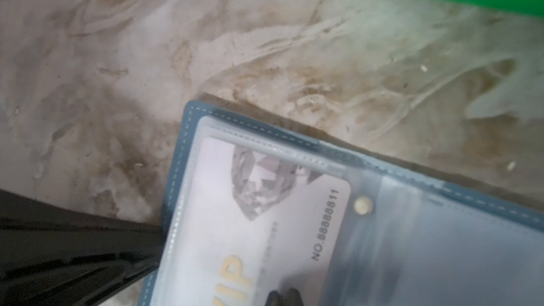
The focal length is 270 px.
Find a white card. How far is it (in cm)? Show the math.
Pixel: (261, 208)
Endpoints: (172, 255), (318, 299)
Size in the image = √((318 − 172)² + (299 − 255)²) = 152 px
Actual size ≈ 5.5 cm
Distance = focal length × actual size ÷ size in the image = 270 × 5.5 ÷ 152 = 9.8 cm
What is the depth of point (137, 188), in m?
0.129
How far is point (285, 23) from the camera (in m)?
0.111
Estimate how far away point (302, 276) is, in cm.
9.3
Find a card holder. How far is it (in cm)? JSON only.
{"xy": [465, 295], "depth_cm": 8.7}
